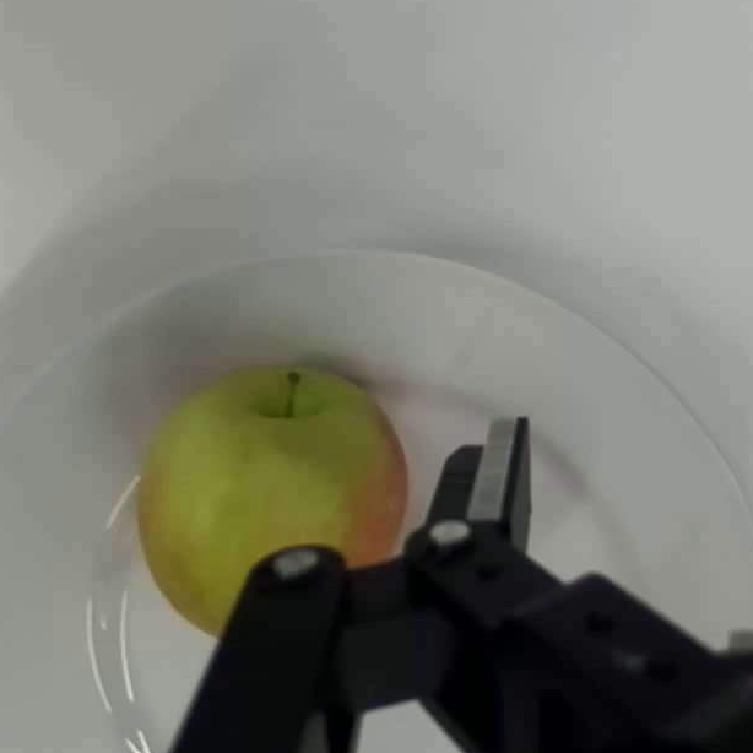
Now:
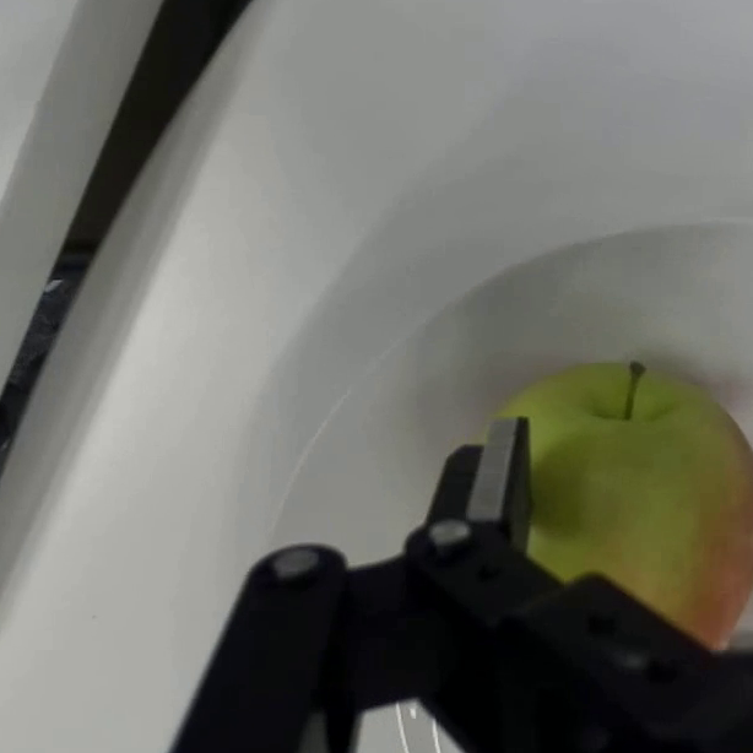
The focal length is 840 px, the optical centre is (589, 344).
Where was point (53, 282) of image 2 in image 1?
out of view
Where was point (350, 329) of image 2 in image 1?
[44, 317]
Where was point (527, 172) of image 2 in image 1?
[216, 185]
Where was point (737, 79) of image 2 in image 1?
[402, 121]
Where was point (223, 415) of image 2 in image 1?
out of view
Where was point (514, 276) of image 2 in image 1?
[194, 285]
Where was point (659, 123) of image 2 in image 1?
[335, 152]
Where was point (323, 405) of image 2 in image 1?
[18, 386]
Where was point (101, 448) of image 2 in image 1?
out of view
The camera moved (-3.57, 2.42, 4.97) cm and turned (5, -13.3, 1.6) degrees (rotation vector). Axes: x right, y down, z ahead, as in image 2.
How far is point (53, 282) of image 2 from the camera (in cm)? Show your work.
Same point in image 1: out of view, so can't triangulate
Depth ~ 26.2 cm
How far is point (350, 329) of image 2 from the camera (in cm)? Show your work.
Same point in image 1: (44, 317)
Lens distortion: small
Without the rotation = (44, 317) rotated by (-5, 13.3, -1.6) degrees = (289, 401)
Shift in y = 401 - 329 = 72 px
Pixels from centre = 401 - 344 = 57 px
Depth = (focal length * move down - pixels from centre * move ahead) / shift = (840 * 2.42 - 57 * 4.97) / 72 = (2032.8 - 283.29) / 72 = 1749.51 / 72 = 24.3 cm
